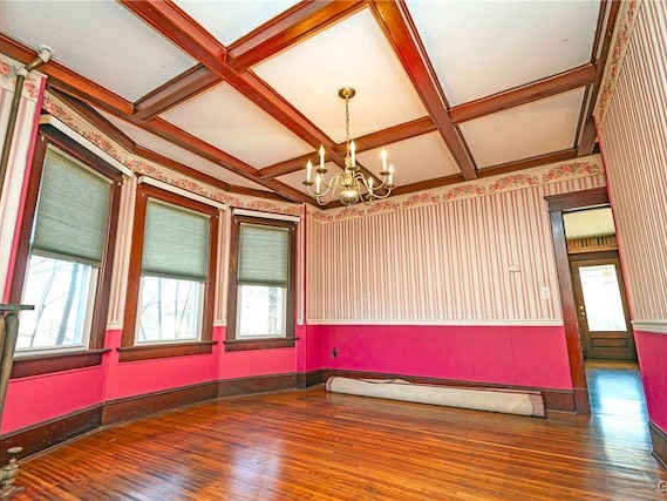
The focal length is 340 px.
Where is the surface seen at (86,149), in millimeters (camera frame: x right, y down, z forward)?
(-2203, -895, 2954)

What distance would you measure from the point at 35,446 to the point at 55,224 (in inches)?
65.5

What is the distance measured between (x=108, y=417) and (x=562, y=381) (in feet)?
15.2

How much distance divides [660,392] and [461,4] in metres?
2.84

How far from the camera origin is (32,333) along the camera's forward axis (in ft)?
8.46

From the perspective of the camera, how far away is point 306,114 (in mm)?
3089

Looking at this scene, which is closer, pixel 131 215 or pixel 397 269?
pixel 131 215

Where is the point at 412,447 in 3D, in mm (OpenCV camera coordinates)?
(613, 1545, 2671)

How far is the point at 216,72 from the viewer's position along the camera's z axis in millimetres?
2422

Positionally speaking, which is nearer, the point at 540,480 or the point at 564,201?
the point at 540,480

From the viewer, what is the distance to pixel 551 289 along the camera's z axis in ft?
12.8

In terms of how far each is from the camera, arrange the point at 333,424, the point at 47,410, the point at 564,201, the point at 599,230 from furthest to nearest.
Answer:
the point at 599,230 → the point at 564,201 → the point at 333,424 → the point at 47,410

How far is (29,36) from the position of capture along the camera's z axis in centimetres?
221

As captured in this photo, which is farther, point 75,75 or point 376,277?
point 376,277

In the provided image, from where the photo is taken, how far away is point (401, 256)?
4868 millimetres

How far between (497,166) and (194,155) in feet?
12.1

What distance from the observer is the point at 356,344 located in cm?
502

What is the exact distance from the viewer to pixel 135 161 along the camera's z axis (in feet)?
11.9

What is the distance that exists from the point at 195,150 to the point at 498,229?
3691mm

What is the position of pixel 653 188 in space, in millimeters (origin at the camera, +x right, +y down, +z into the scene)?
(1912, -371, 2078)

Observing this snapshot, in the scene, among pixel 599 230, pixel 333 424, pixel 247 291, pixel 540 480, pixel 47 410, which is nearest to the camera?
pixel 540 480

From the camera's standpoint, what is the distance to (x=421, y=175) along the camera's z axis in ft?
15.0

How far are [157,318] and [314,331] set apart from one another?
7.43ft
